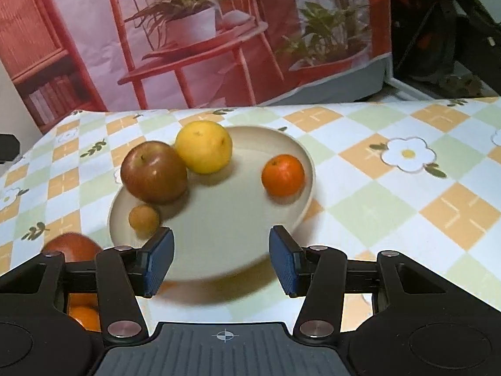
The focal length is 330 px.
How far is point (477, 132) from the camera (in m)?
0.270
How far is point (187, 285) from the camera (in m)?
0.244
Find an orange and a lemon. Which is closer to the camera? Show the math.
Orange: pixel (283, 173), depth ≈ 27.2 cm
Lemon: pixel (203, 143), depth ≈ 31.2 cm
Compare the depths: 27.2 < 31.2
Closer: orange
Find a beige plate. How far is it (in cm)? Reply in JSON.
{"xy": [225, 217], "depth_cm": 28.9}
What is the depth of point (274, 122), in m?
0.403
